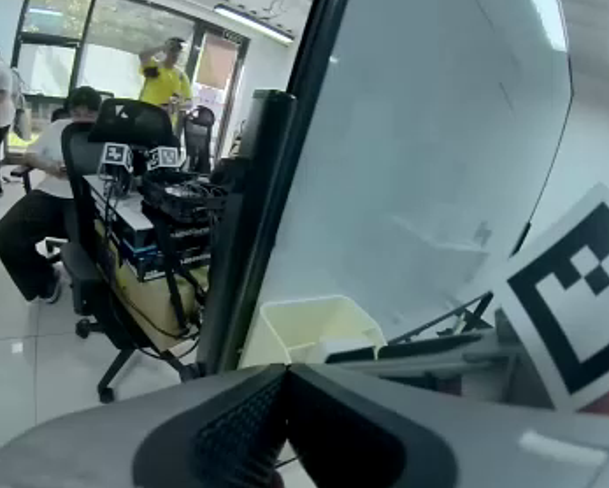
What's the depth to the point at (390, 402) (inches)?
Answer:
2.8
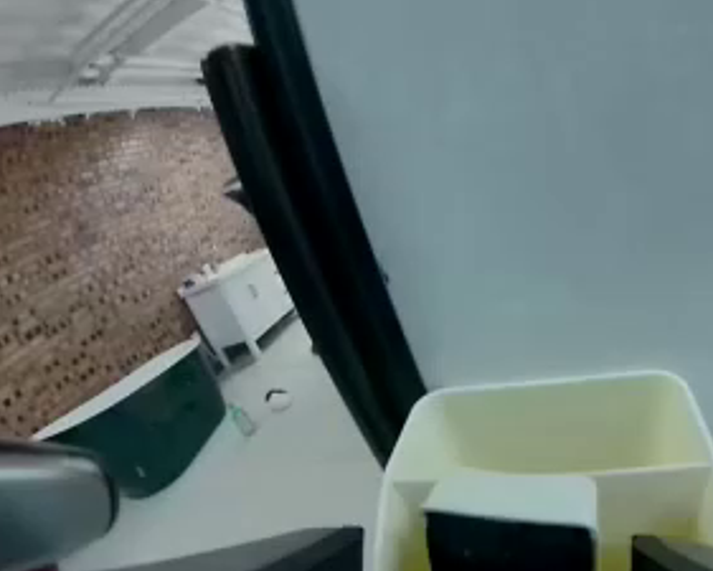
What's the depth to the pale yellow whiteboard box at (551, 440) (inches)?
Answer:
5.9
